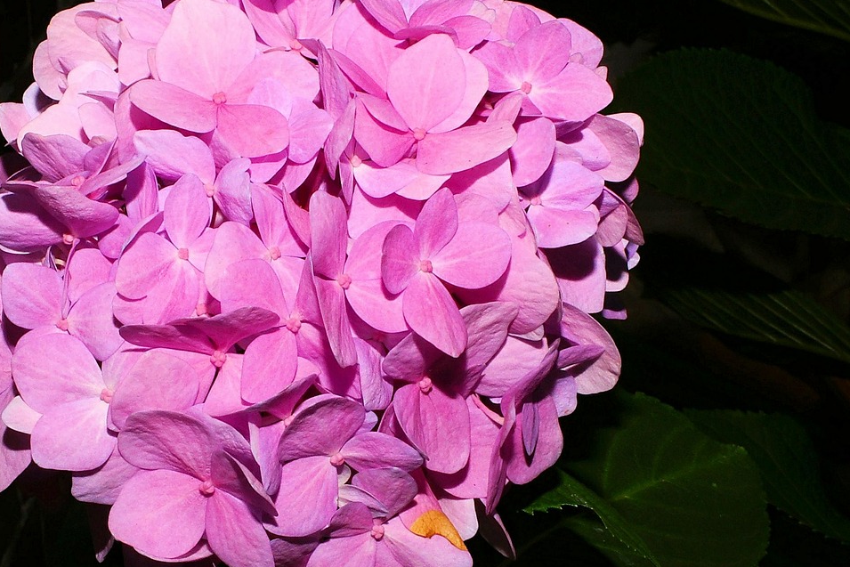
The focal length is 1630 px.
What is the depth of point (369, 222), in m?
0.381
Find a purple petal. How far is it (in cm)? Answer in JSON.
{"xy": [435, 425], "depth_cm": 37.6}
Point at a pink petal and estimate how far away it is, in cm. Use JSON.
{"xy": [464, 148], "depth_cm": 37.9}
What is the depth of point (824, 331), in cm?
69.9
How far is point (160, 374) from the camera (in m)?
0.363
